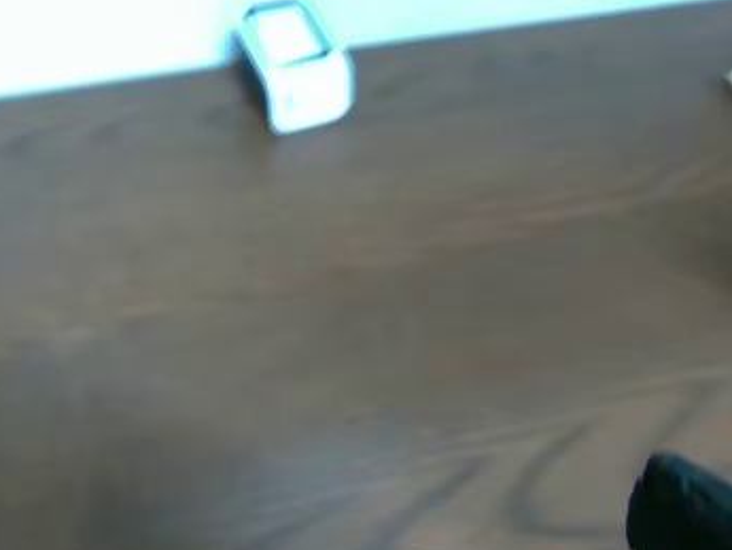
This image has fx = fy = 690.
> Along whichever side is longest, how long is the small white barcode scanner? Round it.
Looks like 13 cm.
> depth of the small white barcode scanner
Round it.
It's 66 cm away.
